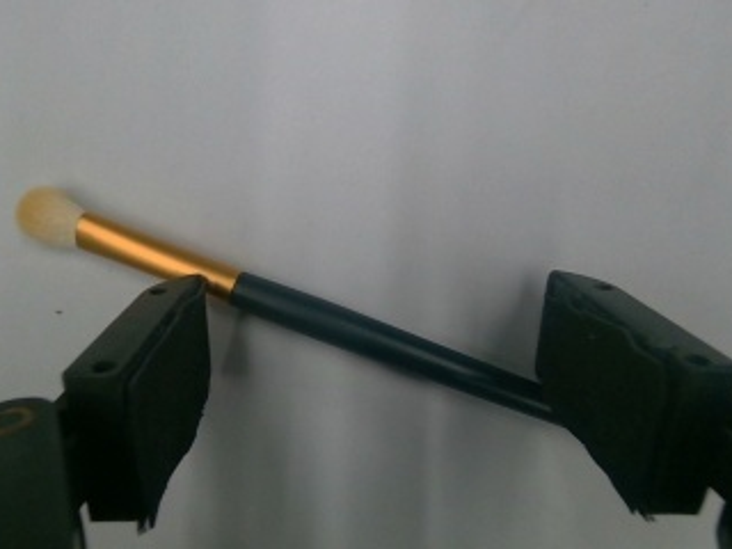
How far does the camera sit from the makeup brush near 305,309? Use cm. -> 10.3 centimeters
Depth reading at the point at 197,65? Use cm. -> 10.2 centimeters
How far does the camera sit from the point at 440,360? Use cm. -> 10.3 centimeters
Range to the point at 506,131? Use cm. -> 10.5 centimeters
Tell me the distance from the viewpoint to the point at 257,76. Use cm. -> 10.3 centimeters
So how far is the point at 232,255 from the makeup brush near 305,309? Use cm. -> 2.0 centimeters
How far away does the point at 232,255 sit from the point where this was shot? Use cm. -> 10.4 centimeters
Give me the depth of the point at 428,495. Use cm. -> 10.7 centimeters
